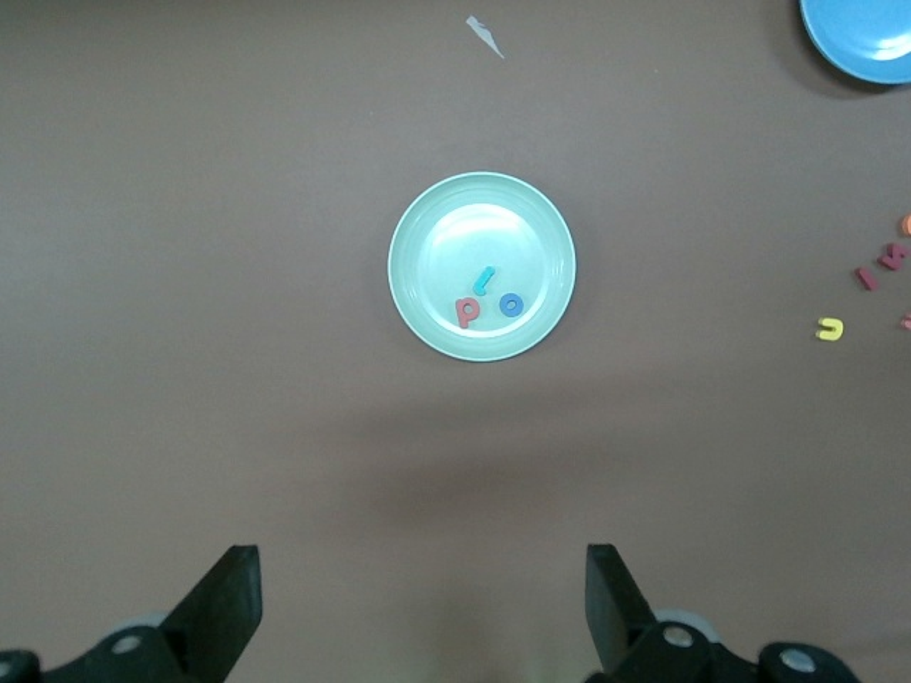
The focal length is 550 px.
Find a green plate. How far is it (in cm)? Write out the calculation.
Position in the image: (481, 255)
Opposite edges: (481, 172), (481, 360)
Size in pixels = 360 - 172 = 188 px
Real size ≈ 19.7 cm
Depth = focal length · real size / size in pixels = 550 · 19.7 / 188 = 57.6 cm
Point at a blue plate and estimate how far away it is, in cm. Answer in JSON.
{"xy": [861, 36], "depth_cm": 56.0}
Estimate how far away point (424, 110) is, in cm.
58.2
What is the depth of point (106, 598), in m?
0.672
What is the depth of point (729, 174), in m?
0.587
